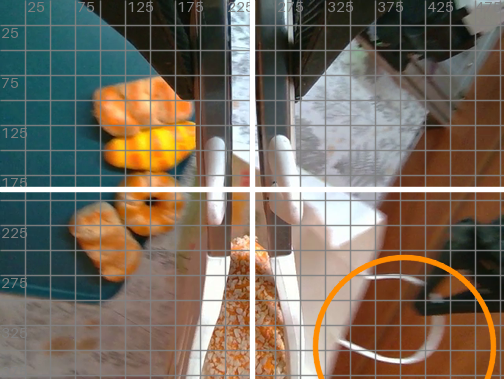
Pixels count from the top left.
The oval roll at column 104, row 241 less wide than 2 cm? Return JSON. {"estimate": false}
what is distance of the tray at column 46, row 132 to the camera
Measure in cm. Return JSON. {"estimate_cm": 35.8}
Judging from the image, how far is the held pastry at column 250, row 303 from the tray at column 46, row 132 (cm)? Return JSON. {"estimate_cm": 35.2}
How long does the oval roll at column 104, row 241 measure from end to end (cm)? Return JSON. {"estimate_cm": 11.1}
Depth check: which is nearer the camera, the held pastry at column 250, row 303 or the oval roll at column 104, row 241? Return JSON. {"estimate": "held pastry"}
